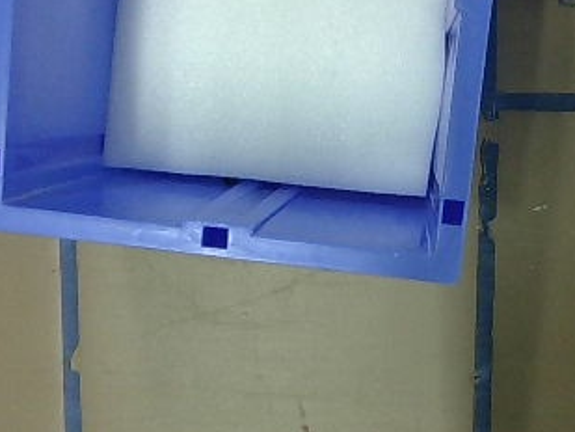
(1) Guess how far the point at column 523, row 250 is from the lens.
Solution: About 47.5 cm
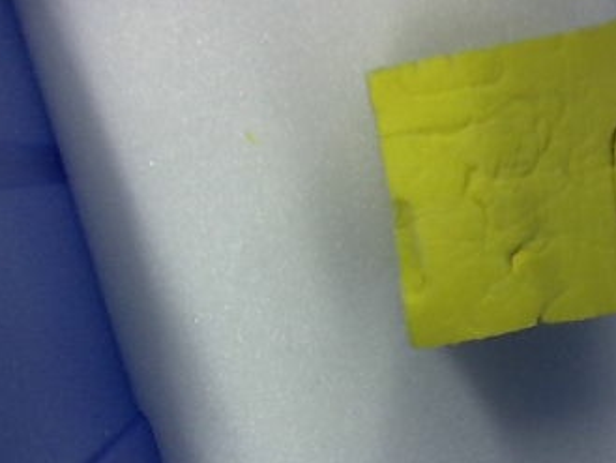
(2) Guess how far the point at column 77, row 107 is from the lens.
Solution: About 25.2 cm
